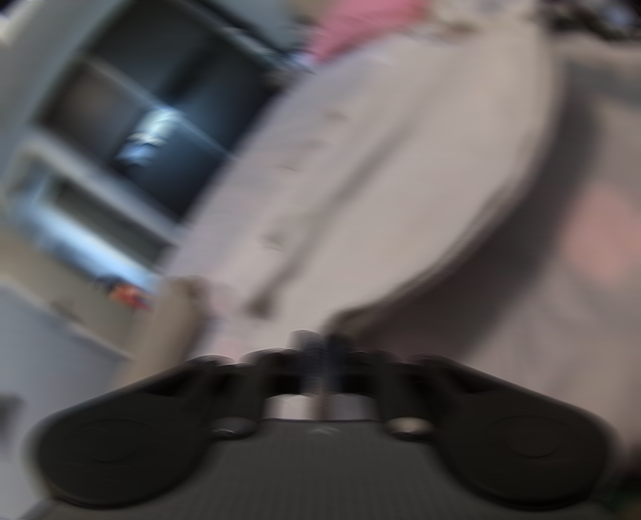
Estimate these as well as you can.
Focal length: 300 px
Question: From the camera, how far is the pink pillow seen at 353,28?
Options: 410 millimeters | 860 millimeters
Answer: 860 millimeters

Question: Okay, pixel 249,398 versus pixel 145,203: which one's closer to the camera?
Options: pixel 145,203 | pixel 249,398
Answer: pixel 249,398

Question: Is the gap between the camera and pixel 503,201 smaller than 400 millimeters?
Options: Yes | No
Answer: Yes

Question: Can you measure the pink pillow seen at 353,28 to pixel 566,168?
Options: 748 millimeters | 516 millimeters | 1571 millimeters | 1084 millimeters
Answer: 1084 millimeters

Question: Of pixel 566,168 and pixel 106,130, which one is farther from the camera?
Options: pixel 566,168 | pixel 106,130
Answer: pixel 106,130

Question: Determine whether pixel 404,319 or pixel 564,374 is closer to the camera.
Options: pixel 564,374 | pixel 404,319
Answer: pixel 564,374

